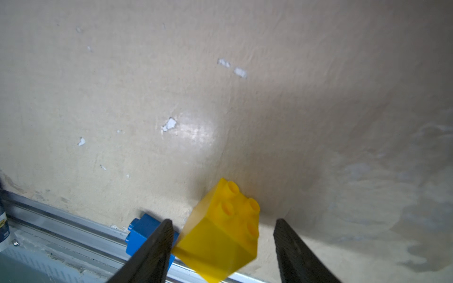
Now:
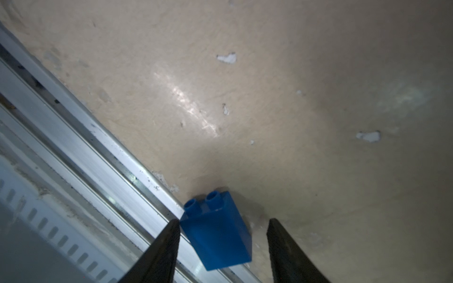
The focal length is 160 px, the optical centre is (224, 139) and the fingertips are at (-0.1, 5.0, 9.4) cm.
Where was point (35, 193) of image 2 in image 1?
[78, 272]
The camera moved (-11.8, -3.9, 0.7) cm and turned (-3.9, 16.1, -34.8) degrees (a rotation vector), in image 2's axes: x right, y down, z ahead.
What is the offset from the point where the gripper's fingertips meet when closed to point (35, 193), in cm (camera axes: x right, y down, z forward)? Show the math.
Match in image 1: (78, 272)
Lens distortion: small
With the camera's turn undone = (78, 272) rotated by (3.9, -16.1, 34.8) degrees = (-109, 146)
Disparity in x = -109 - 35 = -144 px
Pixels from centre = -109 - 224 = -333 px
Depth = (focal length * move right - pixels from centre * move ahead) / disparity = (160 * (-11.8) - (-333) * 0.7) / (-144) = (-1888 - (-233.1)) / (-144) = -1654.9 / (-144) = 11.5 cm
Right of the camera: about -13.6 cm
Down from the camera: about 3.7 cm
From the fingertips = (right, down, depth) - fingertips = (-13.6, 3.7, 11.5) - (-0.1, 5.0, 9.4) = (-13.5, -1.3, 2.1) cm
Would closing now pinch that exact spot? no
